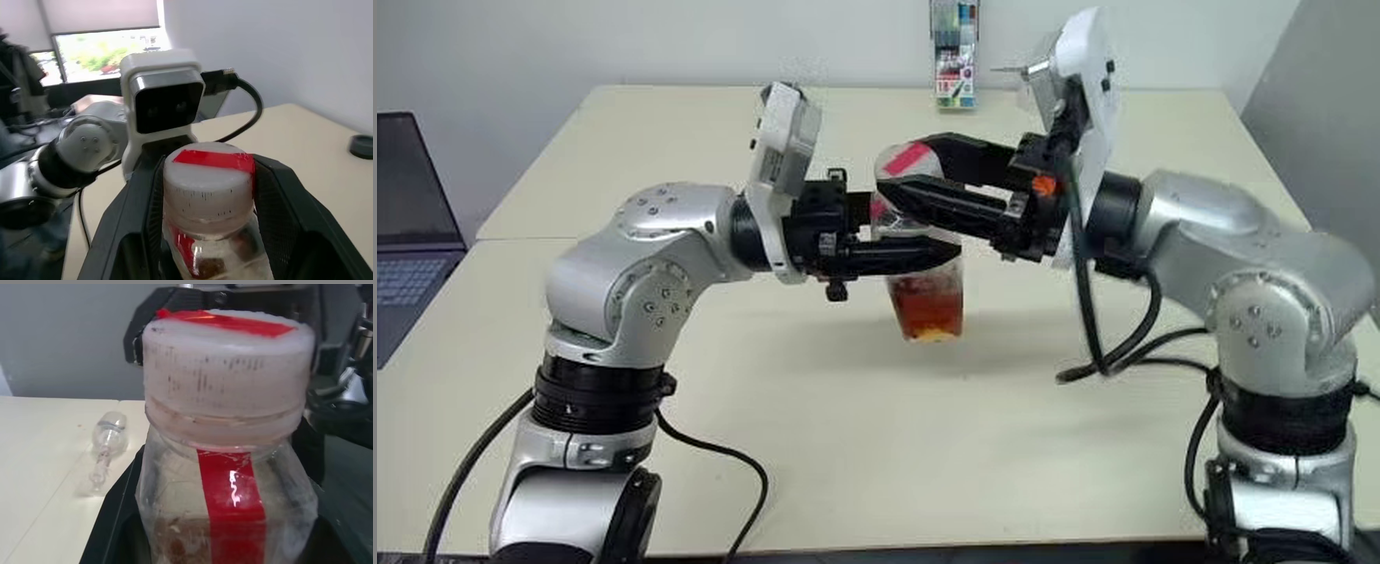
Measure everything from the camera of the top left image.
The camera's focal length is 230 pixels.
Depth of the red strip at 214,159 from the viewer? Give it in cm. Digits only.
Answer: 9.2
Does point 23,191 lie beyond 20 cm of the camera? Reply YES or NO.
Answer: YES
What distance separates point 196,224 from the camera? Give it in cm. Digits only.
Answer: 8.8
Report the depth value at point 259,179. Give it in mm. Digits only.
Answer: 86
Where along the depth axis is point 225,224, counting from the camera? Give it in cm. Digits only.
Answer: 8.8
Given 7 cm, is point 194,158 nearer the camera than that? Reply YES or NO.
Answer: NO
